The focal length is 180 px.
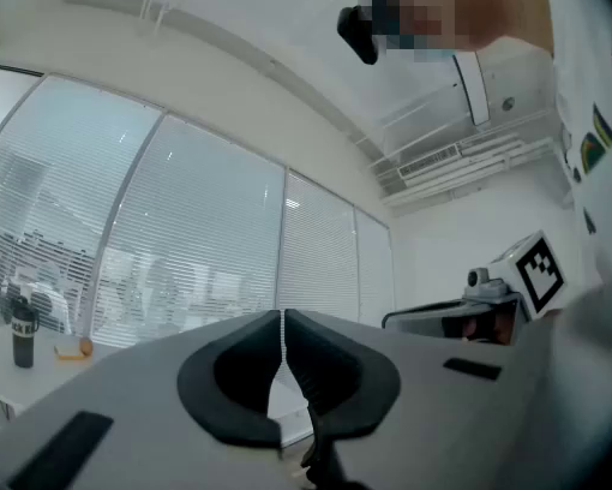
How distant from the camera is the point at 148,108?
772mm

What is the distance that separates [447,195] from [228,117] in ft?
11.58

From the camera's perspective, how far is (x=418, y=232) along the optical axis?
9.823 ft

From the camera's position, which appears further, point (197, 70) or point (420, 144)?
point (420, 144)

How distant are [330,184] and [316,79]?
4.364 feet

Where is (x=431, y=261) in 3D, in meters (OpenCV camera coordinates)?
(2.090, 0.299, 2.762)

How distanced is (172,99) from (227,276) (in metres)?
1.41

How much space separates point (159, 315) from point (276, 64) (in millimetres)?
2717

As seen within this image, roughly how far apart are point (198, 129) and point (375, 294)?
263.6 centimetres

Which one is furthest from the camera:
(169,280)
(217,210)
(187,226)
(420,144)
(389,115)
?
(420,144)

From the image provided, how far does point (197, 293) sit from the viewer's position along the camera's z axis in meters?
0.94

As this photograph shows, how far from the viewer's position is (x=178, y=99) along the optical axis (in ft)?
3.03

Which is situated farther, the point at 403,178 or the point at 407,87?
the point at 403,178

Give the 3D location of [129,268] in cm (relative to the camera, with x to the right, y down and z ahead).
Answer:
(-91.4, 14.6, 69.1)

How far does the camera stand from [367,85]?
175.1cm

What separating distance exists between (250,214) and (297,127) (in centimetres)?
130.9

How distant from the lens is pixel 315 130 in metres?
2.10

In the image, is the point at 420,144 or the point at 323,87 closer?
the point at 323,87

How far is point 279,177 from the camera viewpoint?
5.019 ft

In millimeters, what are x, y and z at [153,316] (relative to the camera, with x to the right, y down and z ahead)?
(-799, 405, 745)

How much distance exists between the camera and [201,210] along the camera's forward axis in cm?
102.3

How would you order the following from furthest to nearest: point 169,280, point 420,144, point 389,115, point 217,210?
point 420,144
point 389,115
point 217,210
point 169,280

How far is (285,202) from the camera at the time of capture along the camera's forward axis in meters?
1.52
